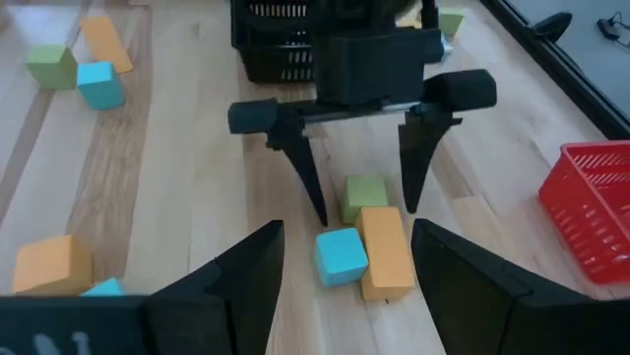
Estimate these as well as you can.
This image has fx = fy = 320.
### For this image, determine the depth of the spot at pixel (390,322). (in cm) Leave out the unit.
22.2

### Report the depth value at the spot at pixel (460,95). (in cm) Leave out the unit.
21.1

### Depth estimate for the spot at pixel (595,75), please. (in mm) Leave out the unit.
2092

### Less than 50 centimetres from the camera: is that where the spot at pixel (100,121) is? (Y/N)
Y

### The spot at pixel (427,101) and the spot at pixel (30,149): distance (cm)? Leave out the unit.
33.5

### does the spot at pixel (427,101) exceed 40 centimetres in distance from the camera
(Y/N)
N

